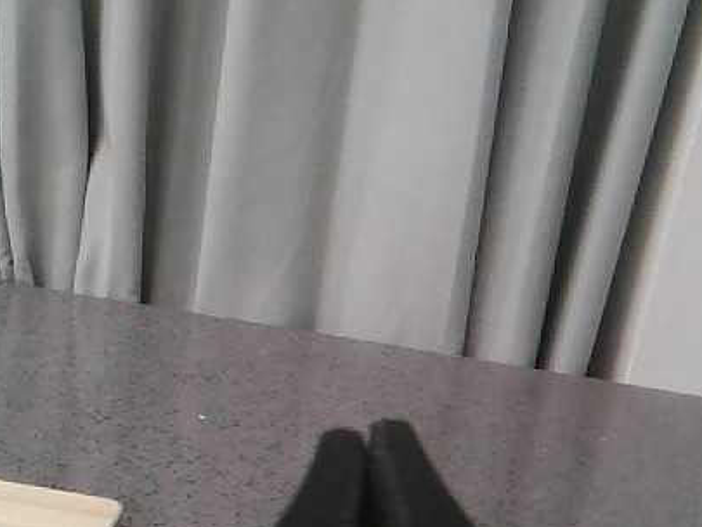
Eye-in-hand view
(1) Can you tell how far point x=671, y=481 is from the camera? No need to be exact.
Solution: 0.60 meters
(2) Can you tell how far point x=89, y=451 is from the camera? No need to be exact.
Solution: 0.53 meters
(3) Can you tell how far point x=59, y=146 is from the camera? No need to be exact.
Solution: 0.75 meters
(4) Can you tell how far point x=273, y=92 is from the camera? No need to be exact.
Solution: 0.72 meters
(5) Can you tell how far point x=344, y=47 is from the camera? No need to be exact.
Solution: 0.72 meters
